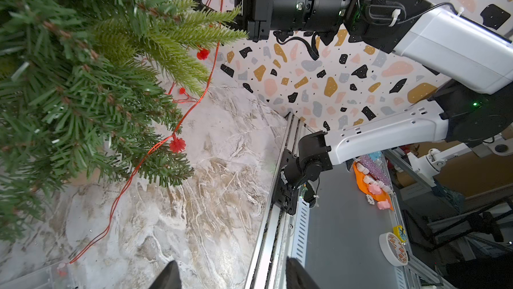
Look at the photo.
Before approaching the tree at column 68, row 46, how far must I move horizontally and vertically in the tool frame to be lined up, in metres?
left: 0.096 / up: 0.092
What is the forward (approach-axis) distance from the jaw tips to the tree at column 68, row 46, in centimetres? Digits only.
6.5
